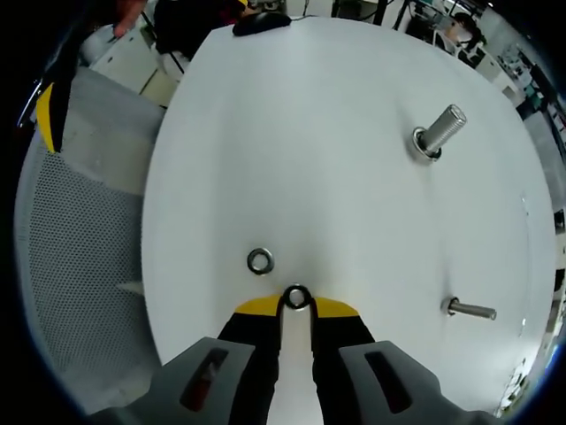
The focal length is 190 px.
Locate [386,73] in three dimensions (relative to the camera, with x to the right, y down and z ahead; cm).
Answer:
(12.7, -18.7, 16.9)

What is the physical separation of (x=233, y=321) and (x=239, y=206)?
0.083m

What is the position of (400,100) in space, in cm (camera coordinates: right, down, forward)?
(12.7, -13.3, 15.7)

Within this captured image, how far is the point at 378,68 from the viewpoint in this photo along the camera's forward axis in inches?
6.74

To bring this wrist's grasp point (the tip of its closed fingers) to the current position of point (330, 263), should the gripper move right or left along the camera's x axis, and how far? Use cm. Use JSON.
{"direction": "right", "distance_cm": 2.4}

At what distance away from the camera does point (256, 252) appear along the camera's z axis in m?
0.128

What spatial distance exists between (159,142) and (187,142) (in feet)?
0.140

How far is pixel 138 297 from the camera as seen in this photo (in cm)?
12.6

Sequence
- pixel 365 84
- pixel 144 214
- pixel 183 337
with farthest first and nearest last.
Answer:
pixel 365 84 → pixel 144 214 → pixel 183 337

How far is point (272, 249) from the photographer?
0.128m

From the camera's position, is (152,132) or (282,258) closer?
(282,258)

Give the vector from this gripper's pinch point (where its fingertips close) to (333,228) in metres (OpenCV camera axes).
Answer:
(0.027, -0.053, 0.004)

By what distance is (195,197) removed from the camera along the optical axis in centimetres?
13.9

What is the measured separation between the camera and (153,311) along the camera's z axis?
11.9cm

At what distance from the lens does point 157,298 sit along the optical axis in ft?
0.398

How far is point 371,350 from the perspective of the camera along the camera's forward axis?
0.185ft

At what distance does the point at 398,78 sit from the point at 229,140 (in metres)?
0.231

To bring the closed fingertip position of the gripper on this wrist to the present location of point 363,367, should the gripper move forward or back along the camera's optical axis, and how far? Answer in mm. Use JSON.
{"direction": "back", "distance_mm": 78}

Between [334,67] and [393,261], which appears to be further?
[334,67]

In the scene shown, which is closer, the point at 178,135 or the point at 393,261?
the point at 393,261

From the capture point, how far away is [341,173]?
0.454 feet

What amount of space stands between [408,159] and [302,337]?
171 mm

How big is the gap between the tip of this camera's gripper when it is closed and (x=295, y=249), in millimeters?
40

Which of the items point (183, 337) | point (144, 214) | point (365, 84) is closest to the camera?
point (183, 337)

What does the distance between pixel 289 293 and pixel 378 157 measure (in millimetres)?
129

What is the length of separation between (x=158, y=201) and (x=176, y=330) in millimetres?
115

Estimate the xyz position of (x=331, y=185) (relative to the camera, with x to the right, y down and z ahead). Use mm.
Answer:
(31, -23, 137)
